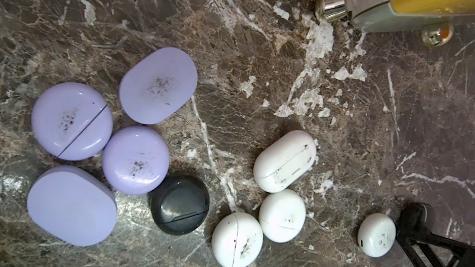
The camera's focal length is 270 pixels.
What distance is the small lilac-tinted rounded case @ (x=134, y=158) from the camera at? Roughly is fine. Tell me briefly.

In camera coordinates, the small lilac-tinted rounded case @ (x=134, y=158) has a depth of 20 centimetres.

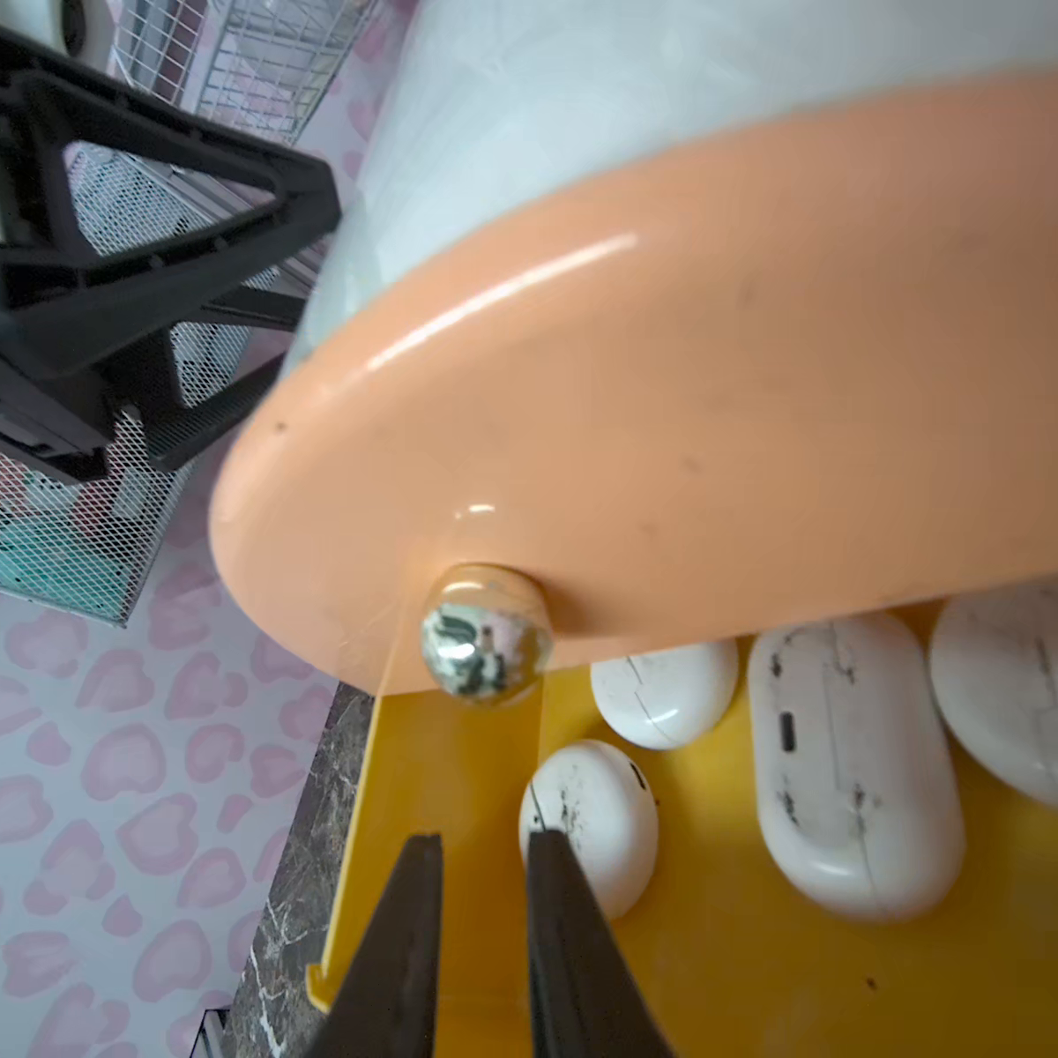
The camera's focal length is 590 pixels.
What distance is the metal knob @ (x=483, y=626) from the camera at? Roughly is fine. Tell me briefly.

In camera coordinates, the metal knob @ (x=483, y=626) has a depth of 9 centimetres.

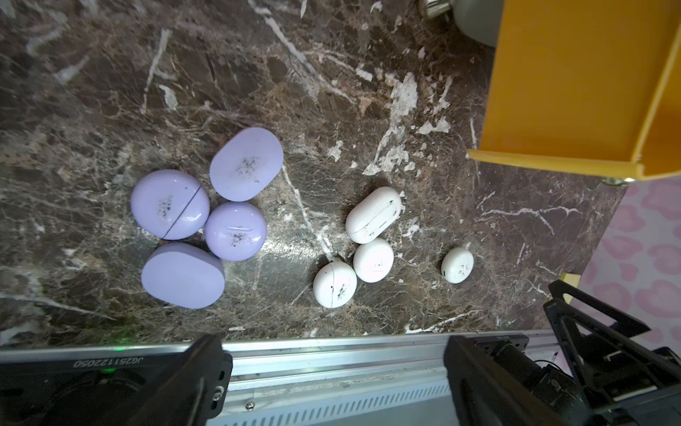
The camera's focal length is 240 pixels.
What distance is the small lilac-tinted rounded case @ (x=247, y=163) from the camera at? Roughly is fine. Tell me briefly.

In camera coordinates, the small lilac-tinted rounded case @ (x=247, y=163) has a depth of 18 centimetres.

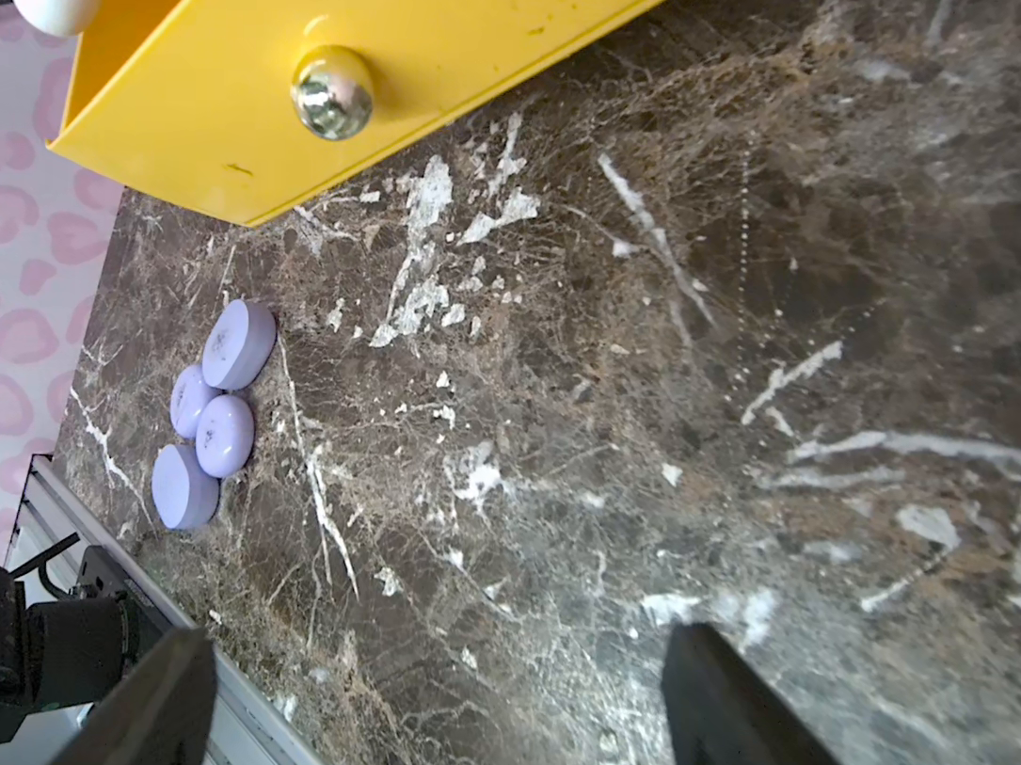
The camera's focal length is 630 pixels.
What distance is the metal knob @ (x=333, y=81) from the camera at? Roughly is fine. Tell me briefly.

In camera coordinates, the metal knob @ (x=333, y=81) has a depth of 17 centimetres.

